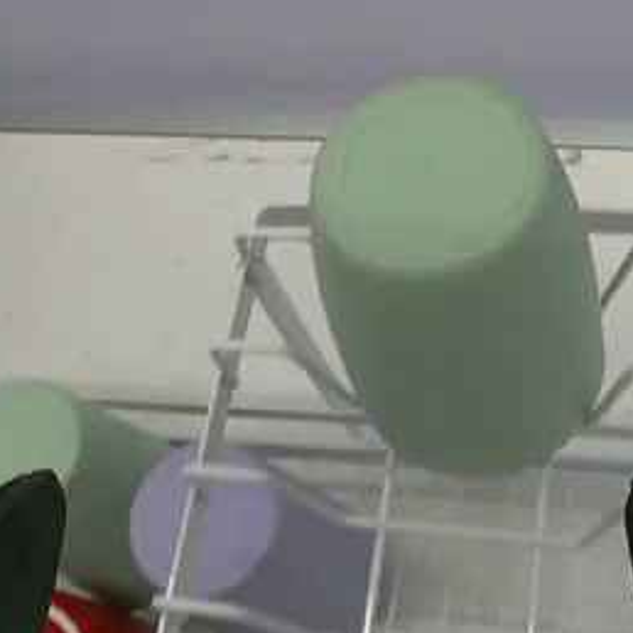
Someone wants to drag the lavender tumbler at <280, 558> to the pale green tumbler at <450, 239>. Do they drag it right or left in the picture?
right
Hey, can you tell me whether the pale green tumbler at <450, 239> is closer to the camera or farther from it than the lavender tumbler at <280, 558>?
closer
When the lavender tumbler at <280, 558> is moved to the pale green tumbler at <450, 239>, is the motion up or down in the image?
up
